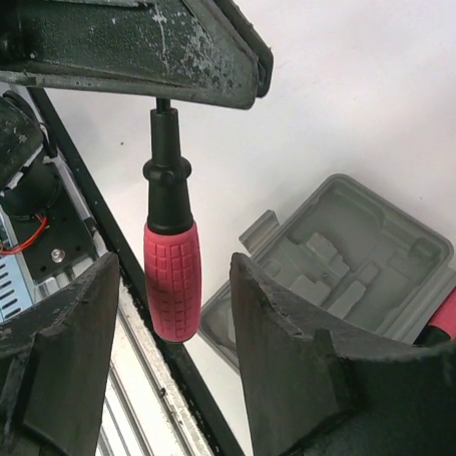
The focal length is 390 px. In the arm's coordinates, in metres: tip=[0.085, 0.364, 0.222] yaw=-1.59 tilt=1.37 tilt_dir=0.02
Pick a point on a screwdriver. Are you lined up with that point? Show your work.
Screwdriver: pixel (171, 245)
Where the gripper would land, going straight down: (173, 259)
Error right in the picture ≈ 0.003 m
Error up in the picture ≈ -0.002 m
Picture right, in the arm's axes = (cos(yaw), sin(yaw)) = (cos(-1.59), sin(-1.59)) = (-0.019, -1.000)
Picture up, in the arm's axes = (-sin(yaw), cos(yaw)) = (1.000, -0.019)
Move = error right × picture right + error up × picture up = 0.003 × (-0.019, -1.000) + (-0.002) × (1.000, -0.019) = (-0.002, -0.003) m
New position = tip + move = (0.085, 0.364) + (-0.002, -0.003) = (0.083, 0.361) m
Length of the move = √((-0.002)² + (-0.003)²) = 0.004 m
Lined up (within 0.02 m)? 0.004 < 0.02, so yes
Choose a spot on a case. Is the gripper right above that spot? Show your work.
Case: pixel (350, 253)
Where the gripper would land, going straight down: (173, 259)
Error right in the picture ≈ 0.121 m
Error up in the picture ≈ 0.076 m
Picture right, in the arm's axes = (cos(yaw), sin(yaw)) = (cos(-1.59), sin(-1.59)) = (-0.019, -1.000)
Picture up, in the arm's axes = (-sin(yaw), cos(yaw)) = (1.000, -0.019)
Move = error right × picture right + error up × picture up = 0.121 × (-0.019, -1.000) + 0.076 × (1.000, -0.019) = (0.074, -0.122) m
New position = tip + move = (0.085, 0.364) + (0.074, -0.122) = (0.159, 0.242) m
Length of the move = √(0.074² + (-0.122)²) = 0.143 m
Lined up (within 0.02 m)? 0.143 ≥ 0.02, so no
